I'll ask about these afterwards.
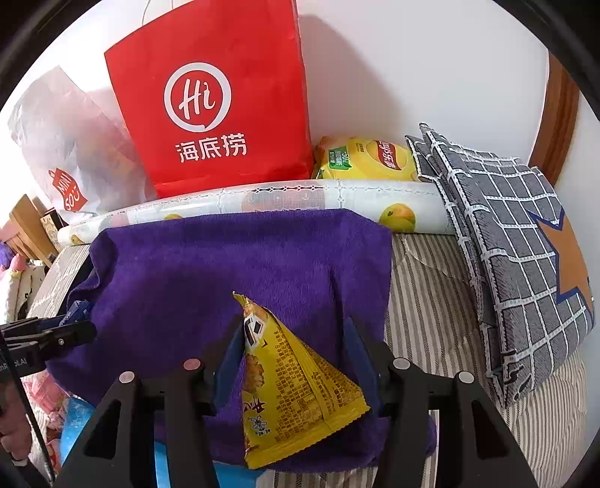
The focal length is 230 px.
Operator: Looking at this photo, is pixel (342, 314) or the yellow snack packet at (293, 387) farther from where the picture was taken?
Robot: pixel (342, 314)
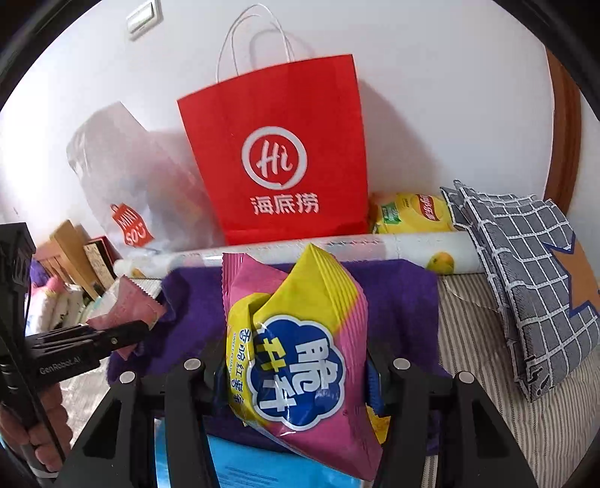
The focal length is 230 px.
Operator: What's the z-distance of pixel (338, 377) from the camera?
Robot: 7.3 cm
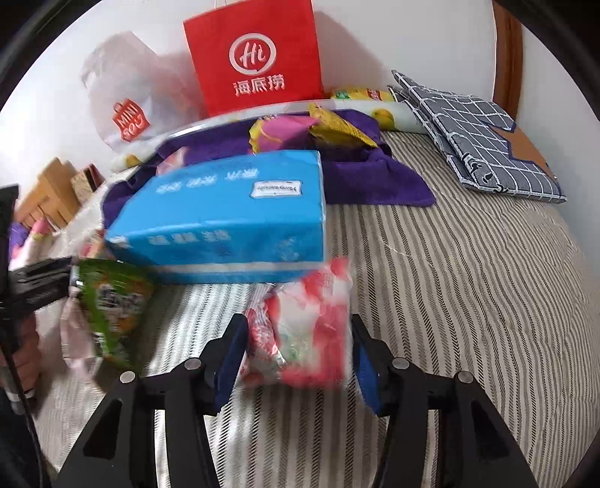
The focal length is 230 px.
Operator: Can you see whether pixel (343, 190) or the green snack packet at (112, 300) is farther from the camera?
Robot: pixel (343, 190)
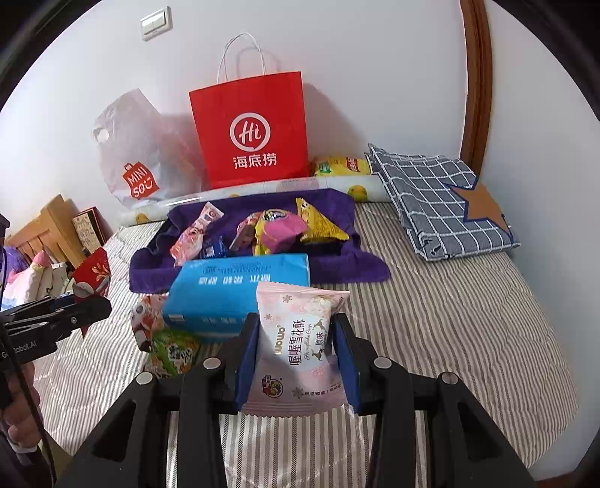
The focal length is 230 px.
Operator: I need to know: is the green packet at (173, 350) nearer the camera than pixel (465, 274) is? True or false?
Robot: true
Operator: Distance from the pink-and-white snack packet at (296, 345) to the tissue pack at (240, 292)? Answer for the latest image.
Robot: 12.6 cm
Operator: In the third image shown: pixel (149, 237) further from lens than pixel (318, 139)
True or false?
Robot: false
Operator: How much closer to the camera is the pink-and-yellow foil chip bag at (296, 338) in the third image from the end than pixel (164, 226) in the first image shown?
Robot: 15.8 cm
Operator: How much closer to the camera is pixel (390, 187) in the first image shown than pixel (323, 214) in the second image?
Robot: 8.2 cm
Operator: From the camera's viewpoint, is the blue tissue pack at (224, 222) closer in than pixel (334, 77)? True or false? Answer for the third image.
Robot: true
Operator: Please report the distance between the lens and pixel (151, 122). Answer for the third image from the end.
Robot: 33.2 cm
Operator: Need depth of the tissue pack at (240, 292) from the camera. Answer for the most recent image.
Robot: 21.8 cm
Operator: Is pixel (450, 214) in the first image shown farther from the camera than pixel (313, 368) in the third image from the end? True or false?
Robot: true
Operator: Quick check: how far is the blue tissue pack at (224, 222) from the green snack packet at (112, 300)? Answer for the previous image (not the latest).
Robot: 9.1 cm
